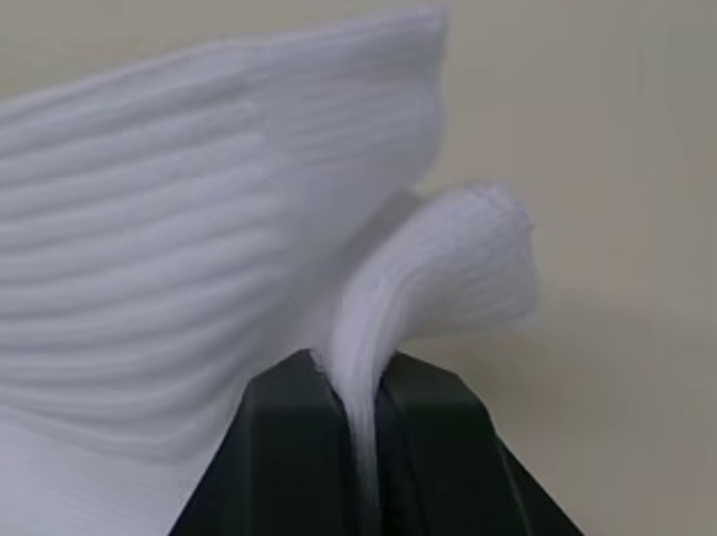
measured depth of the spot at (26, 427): 108 millimeters
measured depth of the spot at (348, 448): 71 millimeters
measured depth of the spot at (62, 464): 104 millimeters
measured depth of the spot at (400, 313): 85 millimeters
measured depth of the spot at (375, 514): 73 millimeters
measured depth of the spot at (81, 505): 101 millimeters
